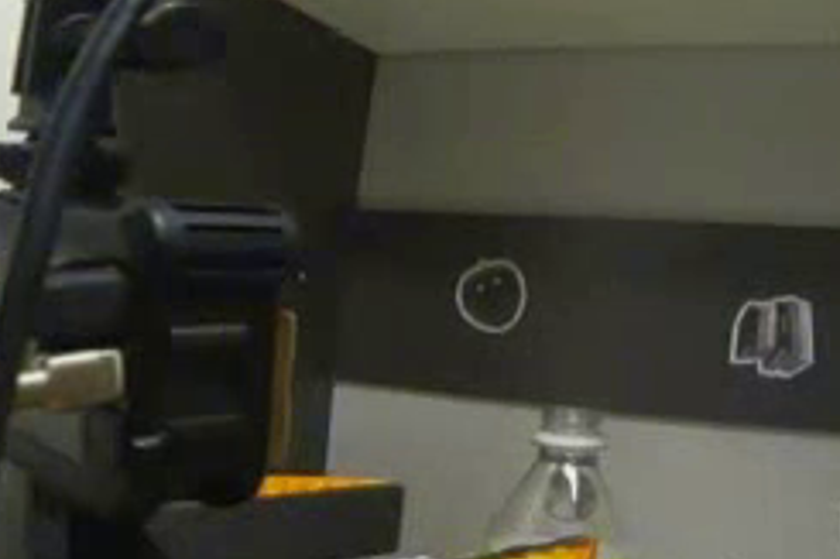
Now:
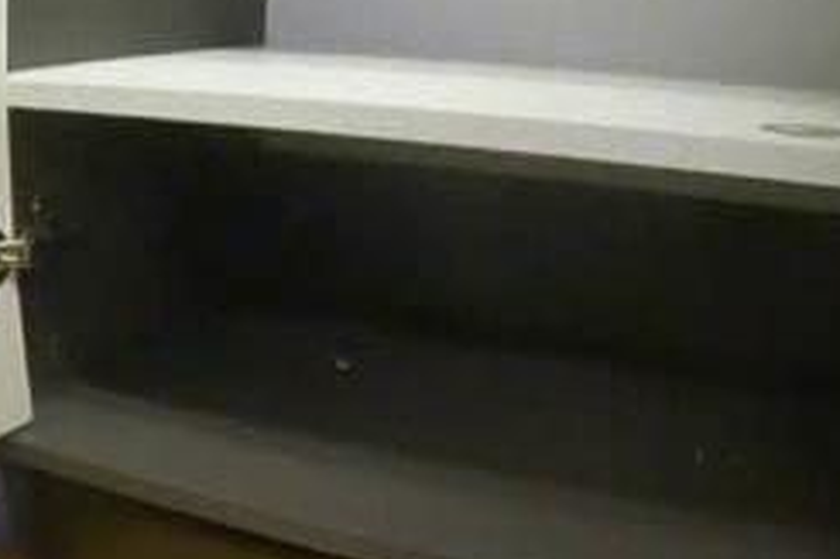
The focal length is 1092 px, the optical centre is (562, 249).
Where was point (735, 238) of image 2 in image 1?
out of view
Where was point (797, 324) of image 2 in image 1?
out of view
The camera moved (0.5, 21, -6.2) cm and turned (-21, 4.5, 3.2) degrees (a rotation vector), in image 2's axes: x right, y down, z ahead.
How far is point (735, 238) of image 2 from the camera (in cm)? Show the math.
Match in image 1: out of view, so can't triangulate
Depth by eye ≈ 65.4 cm
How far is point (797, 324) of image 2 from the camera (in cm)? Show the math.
Match in image 1: out of view, so can't triangulate
Depth by eye ≈ 65.7 cm
